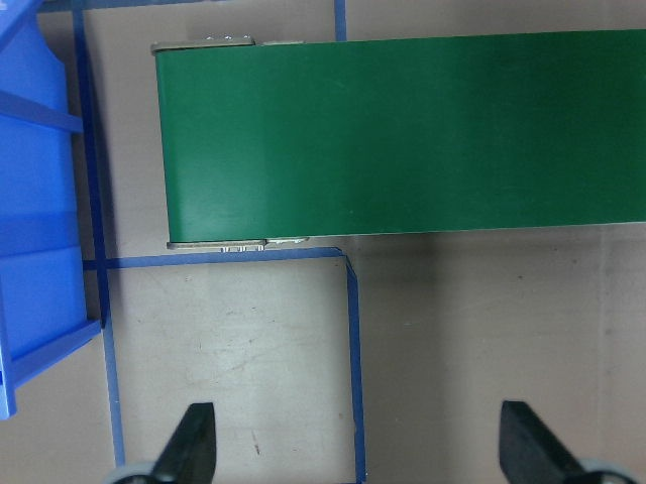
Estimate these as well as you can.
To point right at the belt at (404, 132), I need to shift 0.048 meters to the right and 0.121 meters up.
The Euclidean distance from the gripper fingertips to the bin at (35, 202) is 0.340 meters.
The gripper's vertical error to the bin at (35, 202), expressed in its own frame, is 0.066 meters up.
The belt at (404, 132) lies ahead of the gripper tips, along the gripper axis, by 0.224 meters.
